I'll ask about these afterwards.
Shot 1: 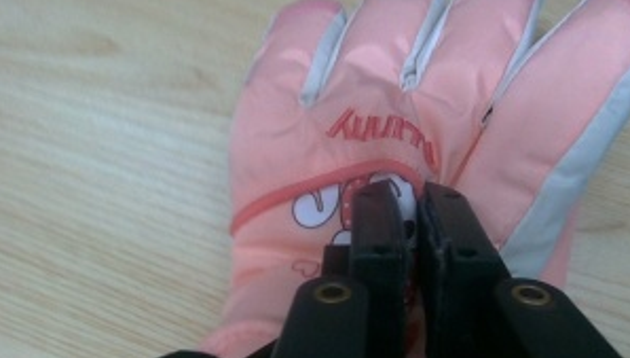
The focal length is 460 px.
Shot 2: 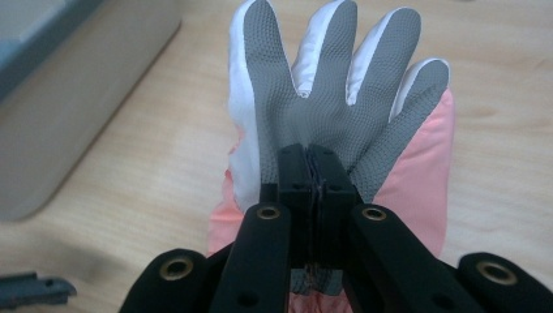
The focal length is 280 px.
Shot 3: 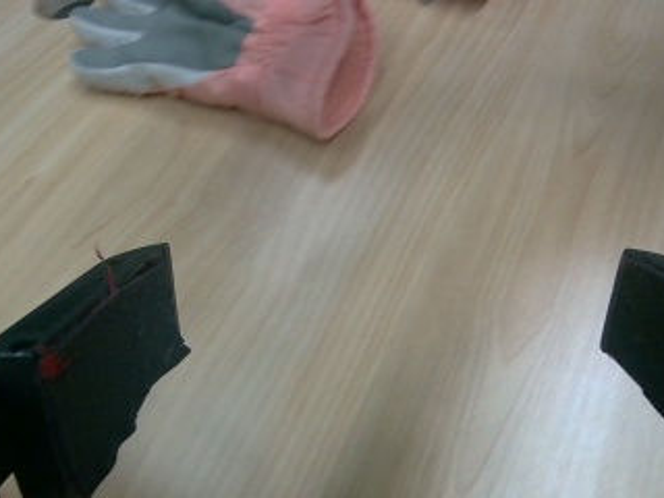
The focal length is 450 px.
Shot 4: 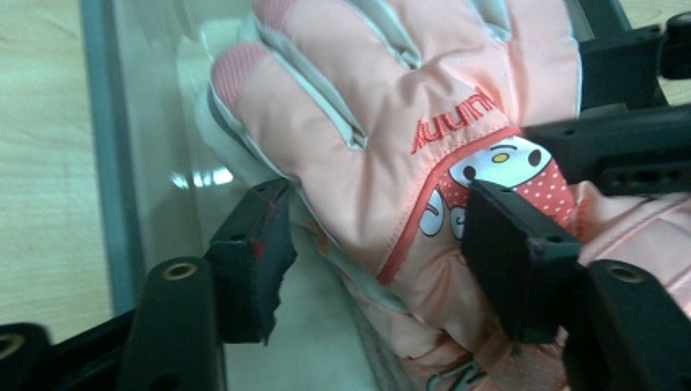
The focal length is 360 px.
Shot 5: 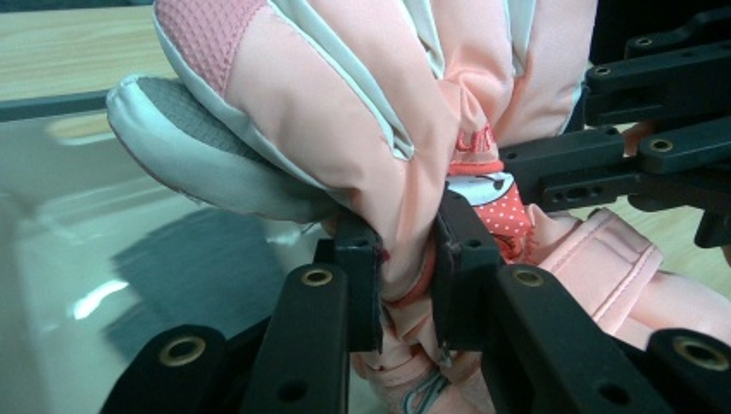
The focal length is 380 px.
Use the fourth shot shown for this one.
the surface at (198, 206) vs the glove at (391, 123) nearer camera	The glove at (391, 123)
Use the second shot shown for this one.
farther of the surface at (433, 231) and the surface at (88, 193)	The surface at (88, 193)
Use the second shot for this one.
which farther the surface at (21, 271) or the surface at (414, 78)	The surface at (21, 271)
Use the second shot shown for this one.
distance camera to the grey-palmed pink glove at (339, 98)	14.2 centimetres
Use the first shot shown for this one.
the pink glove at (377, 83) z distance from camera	12.4 centimetres
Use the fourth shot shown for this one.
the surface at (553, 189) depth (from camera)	9.6 centimetres
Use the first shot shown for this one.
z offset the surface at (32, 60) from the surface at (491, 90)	4.7 centimetres
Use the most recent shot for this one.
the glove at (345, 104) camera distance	7.4 centimetres
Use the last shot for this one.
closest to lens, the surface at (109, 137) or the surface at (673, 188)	The surface at (673, 188)
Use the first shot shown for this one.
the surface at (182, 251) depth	13.7 centimetres
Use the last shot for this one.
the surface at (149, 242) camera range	26.1 centimetres
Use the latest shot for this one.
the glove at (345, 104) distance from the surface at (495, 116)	4.0 centimetres
